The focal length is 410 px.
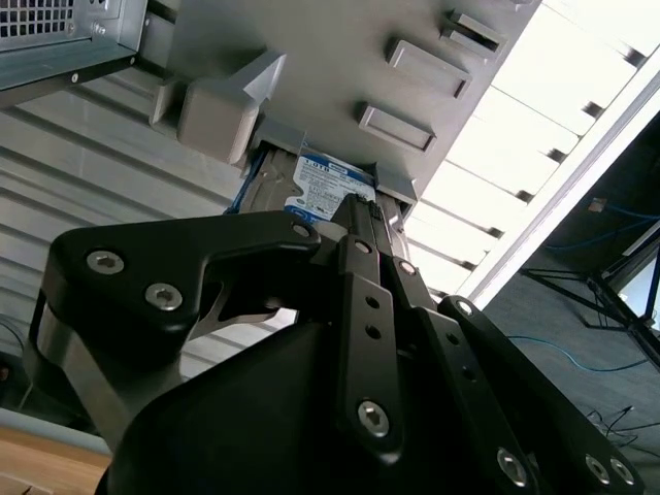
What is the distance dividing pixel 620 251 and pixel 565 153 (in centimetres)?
122.3

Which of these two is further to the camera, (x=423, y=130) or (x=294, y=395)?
(x=423, y=130)

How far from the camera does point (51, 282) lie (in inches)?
2.87

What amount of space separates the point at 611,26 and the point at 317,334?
0.318 m

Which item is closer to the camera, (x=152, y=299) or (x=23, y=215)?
(x=152, y=299)

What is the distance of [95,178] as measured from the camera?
0.346 m

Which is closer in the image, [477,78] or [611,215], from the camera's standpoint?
[477,78]

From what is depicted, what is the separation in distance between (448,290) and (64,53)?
34.7 cm

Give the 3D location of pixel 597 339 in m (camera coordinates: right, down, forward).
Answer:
(1.004, 0.353, 1.510)

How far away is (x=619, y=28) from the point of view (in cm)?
27.5

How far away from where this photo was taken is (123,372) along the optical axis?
0.232 feet

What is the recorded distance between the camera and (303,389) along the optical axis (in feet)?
0.237

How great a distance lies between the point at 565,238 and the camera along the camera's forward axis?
130.6 centimetres

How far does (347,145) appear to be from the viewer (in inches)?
12.48

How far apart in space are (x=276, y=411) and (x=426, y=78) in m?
0.270

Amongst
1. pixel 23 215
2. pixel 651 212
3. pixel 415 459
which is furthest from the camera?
pixel 651 212

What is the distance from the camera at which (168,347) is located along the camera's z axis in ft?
0.233

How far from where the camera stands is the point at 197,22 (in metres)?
0.277

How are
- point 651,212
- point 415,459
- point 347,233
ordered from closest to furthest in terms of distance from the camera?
1. point 415,459
2. point 347,233
3. point 651,212

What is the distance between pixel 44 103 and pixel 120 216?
104 millimetres

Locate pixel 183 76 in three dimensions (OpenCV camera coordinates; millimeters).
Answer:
(-107, -123, 296)

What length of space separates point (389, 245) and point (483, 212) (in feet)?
0.796

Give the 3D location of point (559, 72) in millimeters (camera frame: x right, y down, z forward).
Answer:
(166, -124, 291)
